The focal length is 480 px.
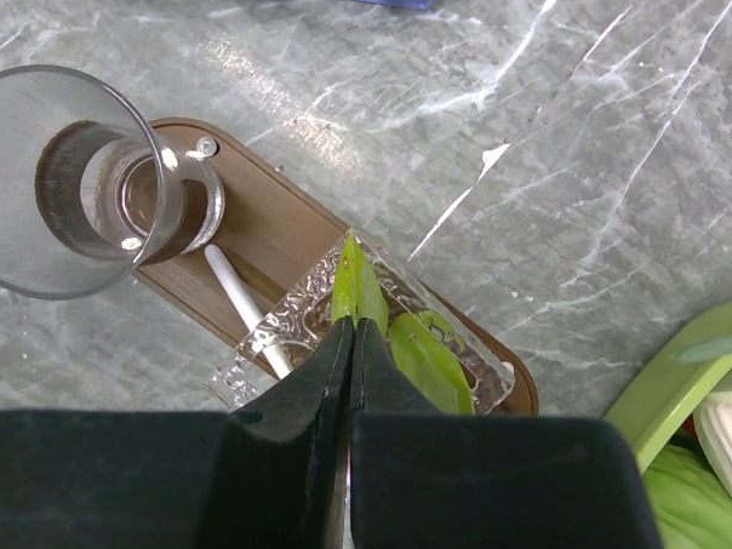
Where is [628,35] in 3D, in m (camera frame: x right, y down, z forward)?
(0.168, -0.152, 0.298)

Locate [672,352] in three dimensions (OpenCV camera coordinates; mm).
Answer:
(192, 49, 294)

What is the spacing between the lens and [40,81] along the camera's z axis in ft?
0.563

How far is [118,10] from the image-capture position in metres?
0.292

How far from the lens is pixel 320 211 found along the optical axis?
0.924 feet

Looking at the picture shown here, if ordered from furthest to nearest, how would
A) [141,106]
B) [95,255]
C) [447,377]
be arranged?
[141,106] → [95,255] → [447,377]

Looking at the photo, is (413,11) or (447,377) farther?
(413,11)

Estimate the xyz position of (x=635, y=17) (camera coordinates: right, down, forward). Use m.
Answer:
(0.172, -0.164, 0.297)

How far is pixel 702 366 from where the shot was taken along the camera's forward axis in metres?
0.245

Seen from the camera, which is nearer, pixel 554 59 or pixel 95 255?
pixel 95 255

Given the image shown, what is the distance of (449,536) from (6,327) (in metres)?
0.373

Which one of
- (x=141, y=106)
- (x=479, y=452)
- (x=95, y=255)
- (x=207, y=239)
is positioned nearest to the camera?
(x=479, y=452)

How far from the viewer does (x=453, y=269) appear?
0.312 meters

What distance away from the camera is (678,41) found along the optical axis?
299mm

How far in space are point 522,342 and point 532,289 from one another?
3.6 centimetres

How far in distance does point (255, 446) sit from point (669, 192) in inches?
13.67

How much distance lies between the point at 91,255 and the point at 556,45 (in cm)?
29.3

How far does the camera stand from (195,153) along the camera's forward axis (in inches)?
10.72

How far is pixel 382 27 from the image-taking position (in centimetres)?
29.5

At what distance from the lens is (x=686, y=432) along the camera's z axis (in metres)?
0.285

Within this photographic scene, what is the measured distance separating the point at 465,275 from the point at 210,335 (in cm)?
17.3

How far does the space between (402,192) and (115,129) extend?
0.542 feet

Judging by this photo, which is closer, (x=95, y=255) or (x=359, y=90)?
(x=95, y=255)
